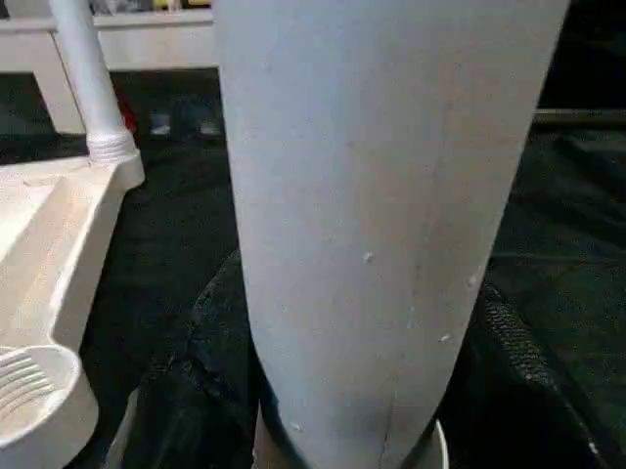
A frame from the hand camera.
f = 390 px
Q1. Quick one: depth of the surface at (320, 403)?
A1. 6.7 centimeters

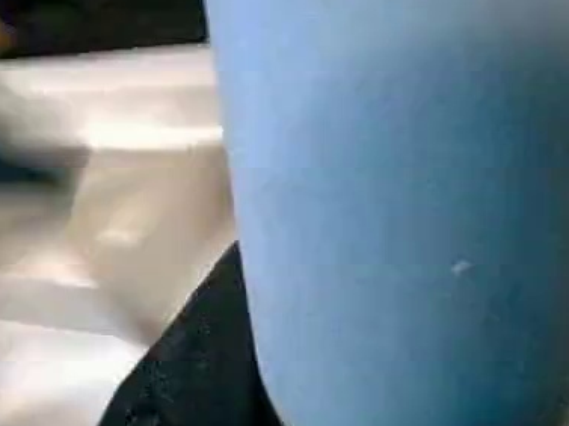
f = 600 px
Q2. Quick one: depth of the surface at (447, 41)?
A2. 4.1 centimeters

